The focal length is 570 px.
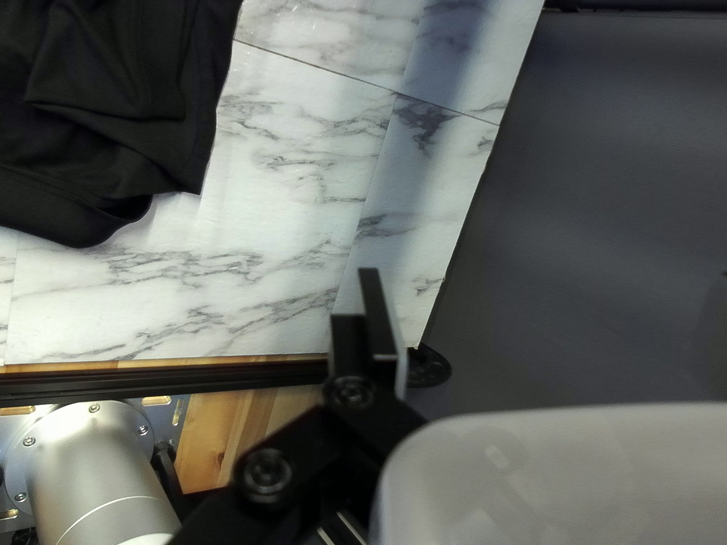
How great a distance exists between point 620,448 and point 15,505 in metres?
0.54

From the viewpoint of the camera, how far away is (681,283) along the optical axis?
0.53m

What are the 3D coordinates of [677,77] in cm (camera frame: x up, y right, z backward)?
(17.4, 27.8, -54.1)

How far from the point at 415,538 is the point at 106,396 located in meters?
0.47

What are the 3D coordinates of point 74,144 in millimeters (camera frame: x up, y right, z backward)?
(88, -197, -374)

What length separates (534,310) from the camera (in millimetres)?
639

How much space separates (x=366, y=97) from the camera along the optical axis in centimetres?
52.6

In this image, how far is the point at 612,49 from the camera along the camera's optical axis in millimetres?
583

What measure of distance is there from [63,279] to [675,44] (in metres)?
0.56

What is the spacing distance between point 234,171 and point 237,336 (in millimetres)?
162

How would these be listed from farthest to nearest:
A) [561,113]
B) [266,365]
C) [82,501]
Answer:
[561,113] → [266,365] → [82,501]

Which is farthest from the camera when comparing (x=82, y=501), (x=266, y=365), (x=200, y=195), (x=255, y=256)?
(x=266, y=365)

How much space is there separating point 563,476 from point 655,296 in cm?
53.3

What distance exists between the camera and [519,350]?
652 mm

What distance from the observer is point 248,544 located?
83 millimetres

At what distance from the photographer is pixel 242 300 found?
1.731ft

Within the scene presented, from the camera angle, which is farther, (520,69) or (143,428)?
(520,69)

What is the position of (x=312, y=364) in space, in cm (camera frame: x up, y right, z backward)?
(-10.0, -5.6, -61.3)

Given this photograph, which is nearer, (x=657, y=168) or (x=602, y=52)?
(x=657, y=168)

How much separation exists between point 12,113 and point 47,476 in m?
0.27

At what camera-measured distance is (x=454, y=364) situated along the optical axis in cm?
71.8

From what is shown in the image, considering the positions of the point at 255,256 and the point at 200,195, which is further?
the point at 255,256

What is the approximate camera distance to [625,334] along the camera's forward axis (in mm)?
565
